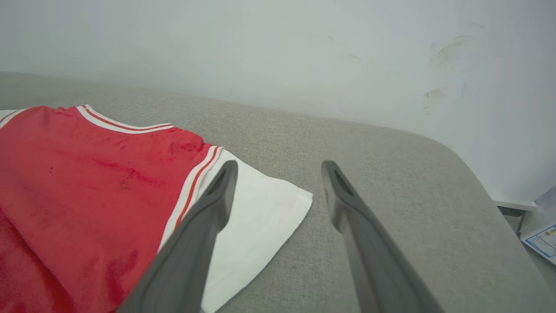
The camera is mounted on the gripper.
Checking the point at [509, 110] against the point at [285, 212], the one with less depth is the point at [285, 212].
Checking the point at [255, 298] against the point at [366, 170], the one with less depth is the point at [255, 298].
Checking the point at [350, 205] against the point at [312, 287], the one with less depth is the point at [350, 205].
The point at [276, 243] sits 19.2 centimetres from the camera.
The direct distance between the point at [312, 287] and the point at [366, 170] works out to 16.7 centimetres.
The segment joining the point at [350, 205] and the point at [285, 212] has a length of 14.0 centimetres.
